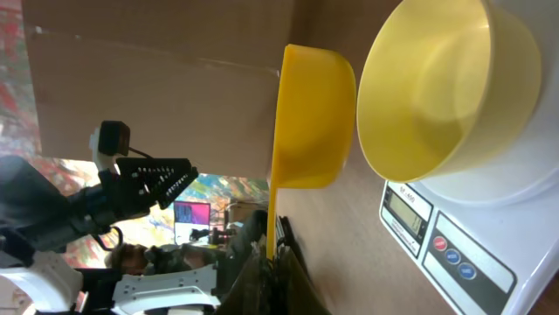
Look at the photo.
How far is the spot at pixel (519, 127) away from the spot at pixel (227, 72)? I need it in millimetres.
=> 870 mm
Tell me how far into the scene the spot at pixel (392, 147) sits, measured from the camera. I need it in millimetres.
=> 211 mm
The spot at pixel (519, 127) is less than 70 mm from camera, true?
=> no
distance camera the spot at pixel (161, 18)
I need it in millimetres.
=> 829 mm
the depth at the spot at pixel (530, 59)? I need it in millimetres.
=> 138 mm
